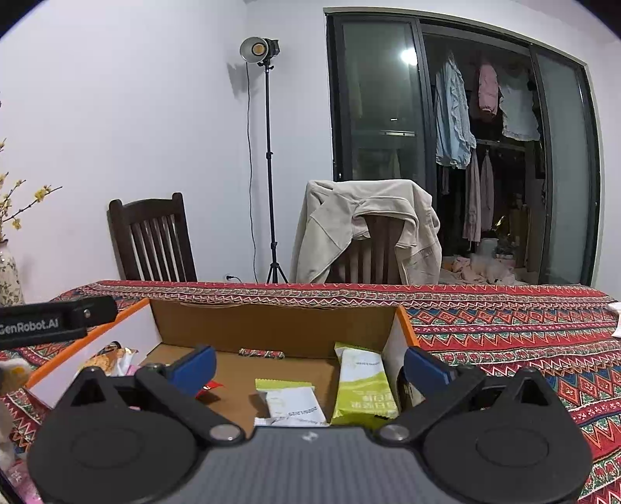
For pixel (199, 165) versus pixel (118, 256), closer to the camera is pixel (118, 256).
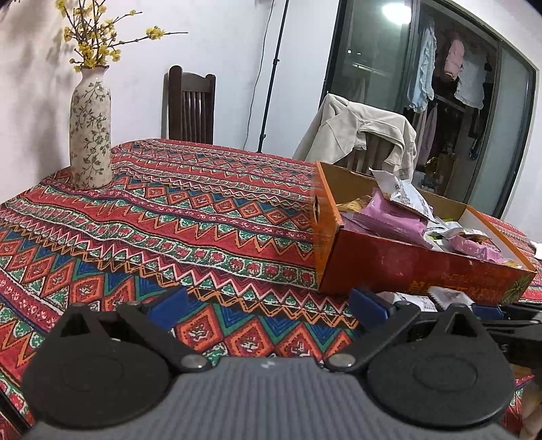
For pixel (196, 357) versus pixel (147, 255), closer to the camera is pixel (196, 357).
